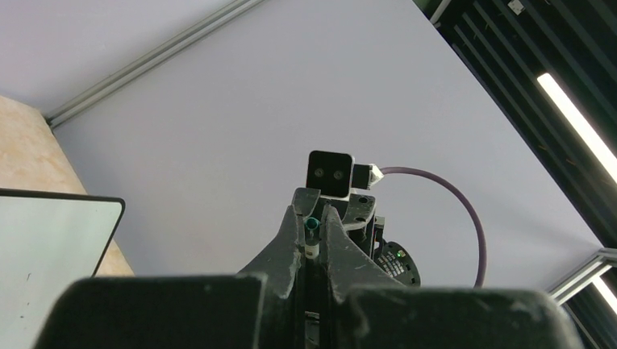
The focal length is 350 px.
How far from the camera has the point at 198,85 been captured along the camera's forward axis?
88.1 centimetres

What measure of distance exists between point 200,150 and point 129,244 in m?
0.279

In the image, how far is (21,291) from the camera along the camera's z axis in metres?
0.333

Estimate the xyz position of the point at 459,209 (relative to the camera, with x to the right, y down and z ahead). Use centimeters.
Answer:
(36.8, 8.6, 84.3)

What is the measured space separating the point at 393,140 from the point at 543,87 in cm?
226.1

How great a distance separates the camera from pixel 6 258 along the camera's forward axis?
0.302m

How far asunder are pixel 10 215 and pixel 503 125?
3.127 ft

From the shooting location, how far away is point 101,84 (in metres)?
0.862

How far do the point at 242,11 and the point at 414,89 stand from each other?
0.489 m

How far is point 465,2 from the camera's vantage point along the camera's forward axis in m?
2.770

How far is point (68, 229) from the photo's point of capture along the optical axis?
1.187ft

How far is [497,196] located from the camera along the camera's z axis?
0.847 metres

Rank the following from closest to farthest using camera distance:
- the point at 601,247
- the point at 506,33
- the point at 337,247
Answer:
1. the point at 337,247
2. the point at 601,247
3. the point at 506,33

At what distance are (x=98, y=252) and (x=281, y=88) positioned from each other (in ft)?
1.906

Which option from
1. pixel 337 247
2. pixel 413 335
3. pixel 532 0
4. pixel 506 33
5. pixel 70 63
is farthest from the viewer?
pixel 506 33

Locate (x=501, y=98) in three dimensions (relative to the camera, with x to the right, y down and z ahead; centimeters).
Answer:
(163.1, -64.2, 288.9)

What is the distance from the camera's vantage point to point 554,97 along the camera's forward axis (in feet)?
7.210

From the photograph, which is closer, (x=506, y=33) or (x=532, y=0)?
(x=532, y=0)

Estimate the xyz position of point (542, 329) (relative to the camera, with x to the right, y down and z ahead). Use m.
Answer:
(0.022, 0.015, 0.033)

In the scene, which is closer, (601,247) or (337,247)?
(337,247)

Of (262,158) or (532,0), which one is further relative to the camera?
(532,0)

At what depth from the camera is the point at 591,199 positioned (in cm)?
259.1

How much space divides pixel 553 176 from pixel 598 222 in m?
0.437
